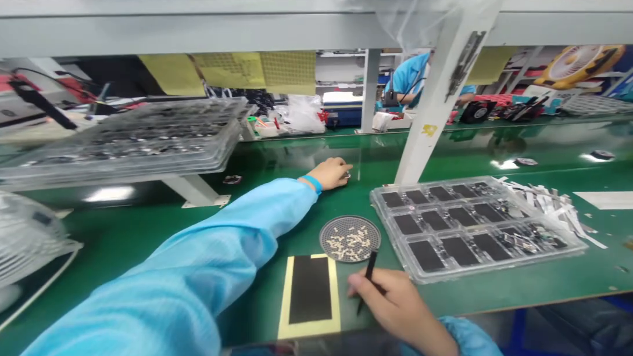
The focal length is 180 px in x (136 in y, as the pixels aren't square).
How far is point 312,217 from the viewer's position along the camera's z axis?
0.398m

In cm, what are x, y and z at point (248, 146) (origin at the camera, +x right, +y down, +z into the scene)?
(-27.4, -17.2, 79.8)

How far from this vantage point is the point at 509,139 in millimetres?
854

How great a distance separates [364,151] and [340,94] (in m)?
0.366

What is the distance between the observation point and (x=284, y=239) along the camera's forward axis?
366mm

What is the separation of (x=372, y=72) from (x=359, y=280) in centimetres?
73.5

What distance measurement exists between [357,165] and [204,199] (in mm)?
704

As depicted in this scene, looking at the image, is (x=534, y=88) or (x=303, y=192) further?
(x=534, y=88)

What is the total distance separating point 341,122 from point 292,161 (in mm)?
348

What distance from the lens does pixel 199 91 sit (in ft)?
2.078

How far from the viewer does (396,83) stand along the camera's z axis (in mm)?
763

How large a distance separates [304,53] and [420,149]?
0.504 metres

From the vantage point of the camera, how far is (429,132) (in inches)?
11.42

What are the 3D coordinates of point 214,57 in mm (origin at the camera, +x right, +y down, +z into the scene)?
(-286, -457, 560)

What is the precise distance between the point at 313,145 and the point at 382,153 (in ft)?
1.125

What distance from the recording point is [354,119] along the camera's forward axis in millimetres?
760

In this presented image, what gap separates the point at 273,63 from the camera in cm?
55.8

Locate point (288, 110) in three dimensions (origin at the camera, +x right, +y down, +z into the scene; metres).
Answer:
(-0.119, -0.394, 0.820)

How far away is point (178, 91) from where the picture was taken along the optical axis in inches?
24.94
